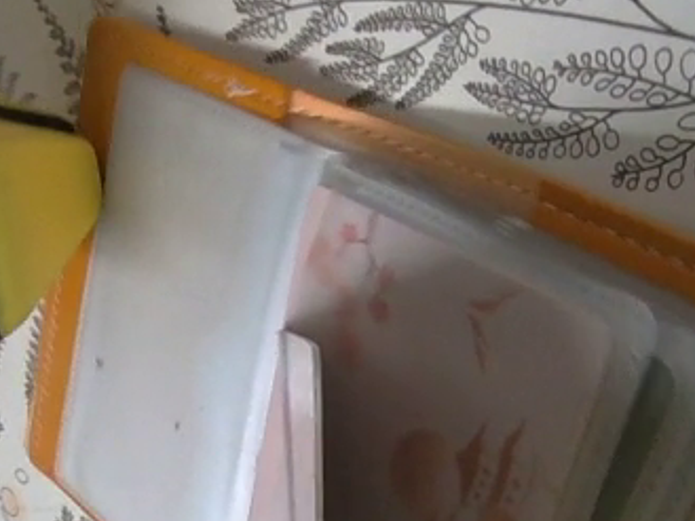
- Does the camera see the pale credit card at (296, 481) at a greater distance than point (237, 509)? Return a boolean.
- False
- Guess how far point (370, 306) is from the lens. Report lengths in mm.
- 113 millimeters
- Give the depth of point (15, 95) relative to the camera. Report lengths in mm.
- 193 millimeters
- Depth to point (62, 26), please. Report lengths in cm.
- 18 centimeters
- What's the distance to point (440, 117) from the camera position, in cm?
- 12 centimeters
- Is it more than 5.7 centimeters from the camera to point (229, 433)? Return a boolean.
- True
